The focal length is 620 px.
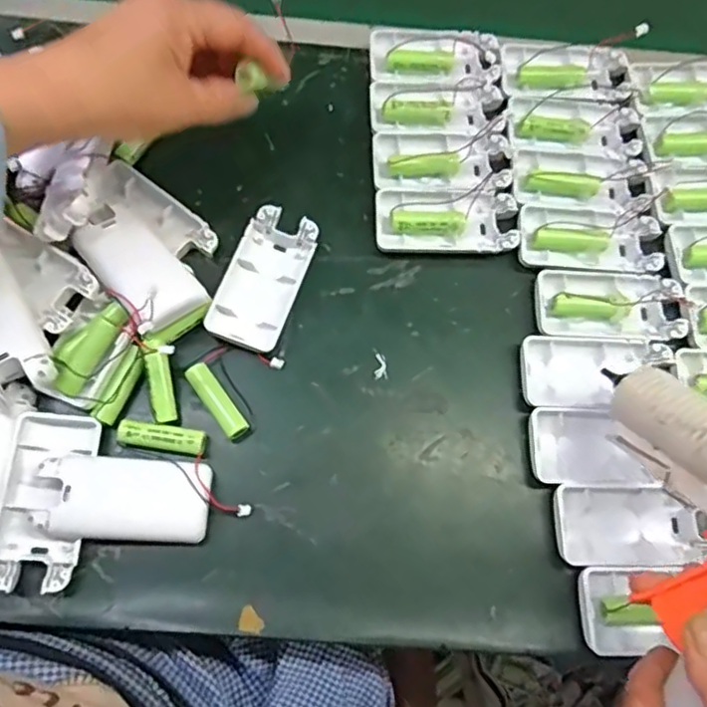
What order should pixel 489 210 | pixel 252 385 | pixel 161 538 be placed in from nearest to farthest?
pixel 161 538, pixel 252 385, pixel 489 210

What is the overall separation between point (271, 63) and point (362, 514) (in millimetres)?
272

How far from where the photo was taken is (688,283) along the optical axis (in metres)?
0.407

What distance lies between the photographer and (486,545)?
1.192ft

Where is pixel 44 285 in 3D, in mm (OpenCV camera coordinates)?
(-191, -42, 384)

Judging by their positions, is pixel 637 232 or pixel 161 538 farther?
pixel 637 232

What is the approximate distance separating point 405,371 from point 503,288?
0.089 metres

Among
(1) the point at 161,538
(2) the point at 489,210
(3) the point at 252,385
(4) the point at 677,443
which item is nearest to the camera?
(4) the point at 677,443

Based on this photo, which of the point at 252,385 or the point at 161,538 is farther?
the point at 252,385

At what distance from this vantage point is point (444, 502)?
37.1cm

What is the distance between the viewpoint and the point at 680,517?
1.215ft

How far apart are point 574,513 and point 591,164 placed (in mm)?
241

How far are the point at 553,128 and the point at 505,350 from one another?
16.9 centimetres

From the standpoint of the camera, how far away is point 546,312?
403 millimetres

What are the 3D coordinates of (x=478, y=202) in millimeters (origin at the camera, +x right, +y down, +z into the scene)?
(86, -104, 427)

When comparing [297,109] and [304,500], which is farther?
[297,109]

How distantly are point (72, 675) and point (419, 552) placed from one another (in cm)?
19.7

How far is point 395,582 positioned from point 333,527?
0.154ft

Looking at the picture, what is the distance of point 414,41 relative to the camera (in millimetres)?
454

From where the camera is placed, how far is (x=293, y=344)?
39.4cm

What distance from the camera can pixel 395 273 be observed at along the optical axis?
1.356ft

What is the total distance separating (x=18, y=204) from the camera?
1.310 ft

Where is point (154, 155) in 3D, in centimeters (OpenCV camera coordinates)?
(-13.9, -13.8, 43.2)
